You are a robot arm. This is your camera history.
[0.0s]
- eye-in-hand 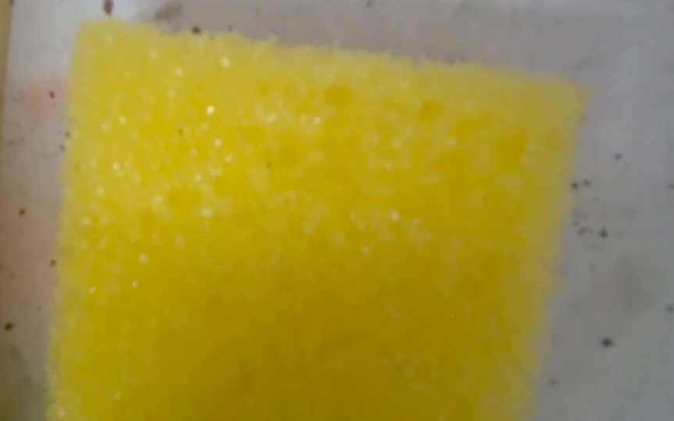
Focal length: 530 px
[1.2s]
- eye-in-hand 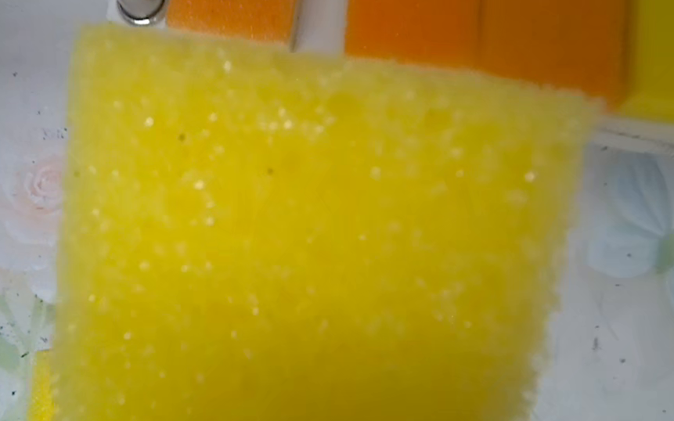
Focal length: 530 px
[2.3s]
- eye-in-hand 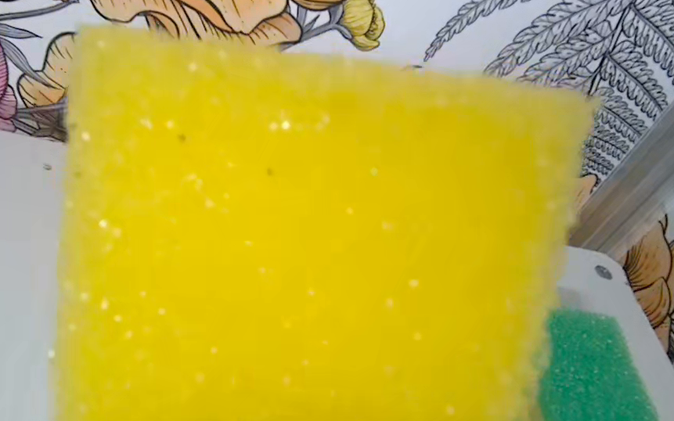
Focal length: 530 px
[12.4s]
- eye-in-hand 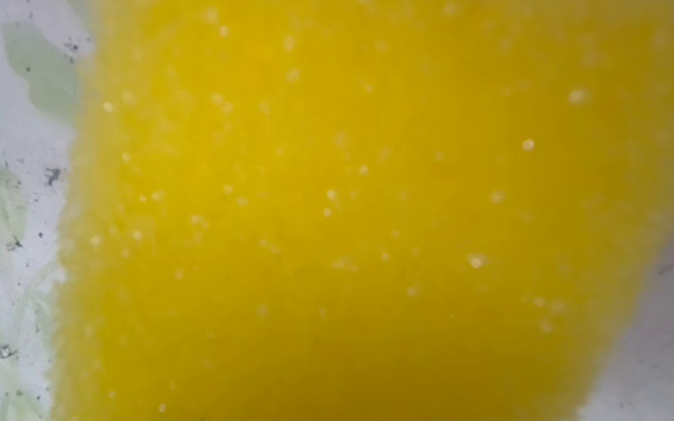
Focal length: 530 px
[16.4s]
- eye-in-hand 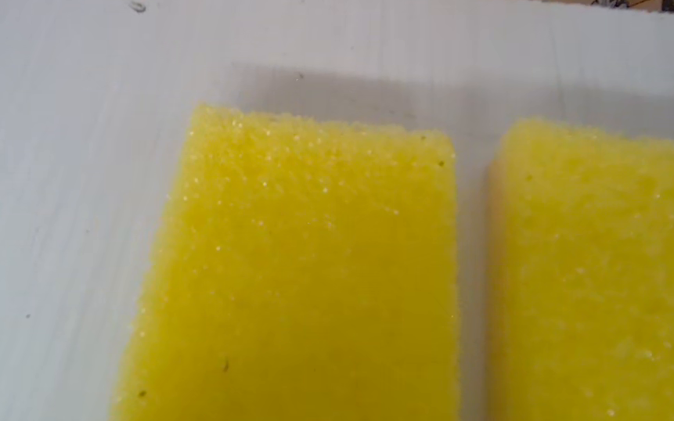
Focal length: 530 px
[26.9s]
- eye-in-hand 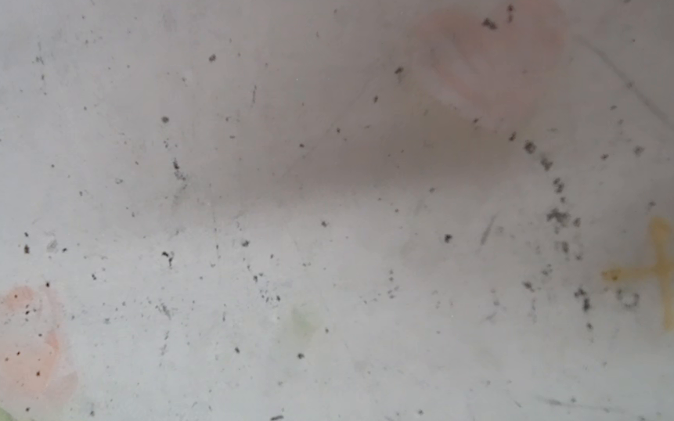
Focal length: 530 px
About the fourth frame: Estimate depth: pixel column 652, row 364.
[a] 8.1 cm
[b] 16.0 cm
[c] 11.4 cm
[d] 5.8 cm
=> [b] 16.0 cm
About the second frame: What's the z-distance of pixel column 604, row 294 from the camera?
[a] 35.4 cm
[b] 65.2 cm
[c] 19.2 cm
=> [a] 35.4 cm
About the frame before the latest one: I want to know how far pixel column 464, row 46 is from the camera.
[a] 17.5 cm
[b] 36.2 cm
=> [a] 17.5 cm
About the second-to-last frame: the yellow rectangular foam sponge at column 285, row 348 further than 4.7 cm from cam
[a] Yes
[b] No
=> [a] Yes
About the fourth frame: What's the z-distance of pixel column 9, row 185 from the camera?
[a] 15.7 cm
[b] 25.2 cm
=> [a] 15.7 cm
